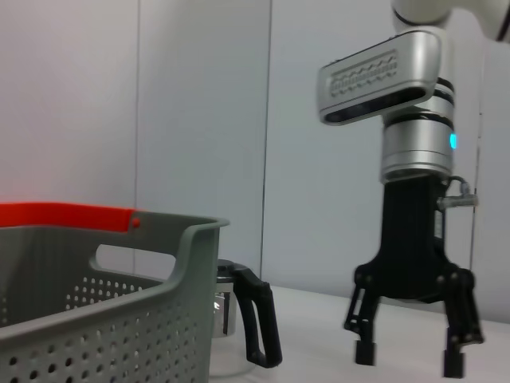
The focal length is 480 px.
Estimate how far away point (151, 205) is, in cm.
68.9
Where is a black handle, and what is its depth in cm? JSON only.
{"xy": [250, 289], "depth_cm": 53.5}
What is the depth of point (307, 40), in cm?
93.4
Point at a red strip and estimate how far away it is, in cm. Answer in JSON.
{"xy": [27, 213], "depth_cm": 49.7}
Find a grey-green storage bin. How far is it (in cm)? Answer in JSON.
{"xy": [80, 322], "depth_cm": 25.8}
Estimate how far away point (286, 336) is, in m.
0.70
